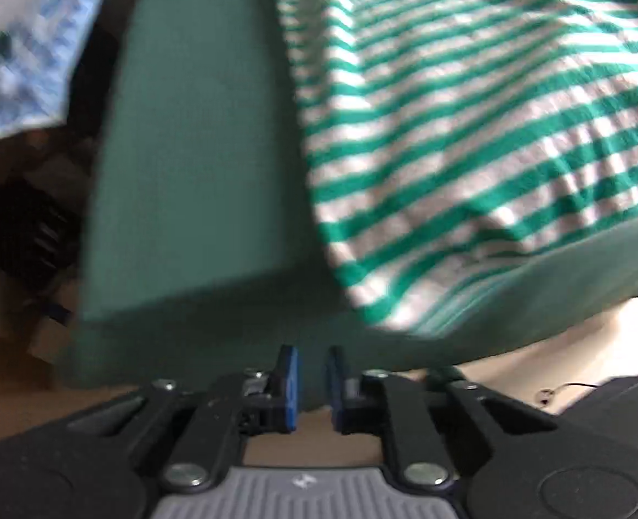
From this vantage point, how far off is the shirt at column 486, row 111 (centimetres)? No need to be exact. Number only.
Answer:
19
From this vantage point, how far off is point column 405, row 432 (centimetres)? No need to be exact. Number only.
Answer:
7
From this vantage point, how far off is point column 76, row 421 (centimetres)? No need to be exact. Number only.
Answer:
7
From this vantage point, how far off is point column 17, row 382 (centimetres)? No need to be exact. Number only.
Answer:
101
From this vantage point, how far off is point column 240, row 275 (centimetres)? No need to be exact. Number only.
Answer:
21
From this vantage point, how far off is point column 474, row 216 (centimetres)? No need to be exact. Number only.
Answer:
18
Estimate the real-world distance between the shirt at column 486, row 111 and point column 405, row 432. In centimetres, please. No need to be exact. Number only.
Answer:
18
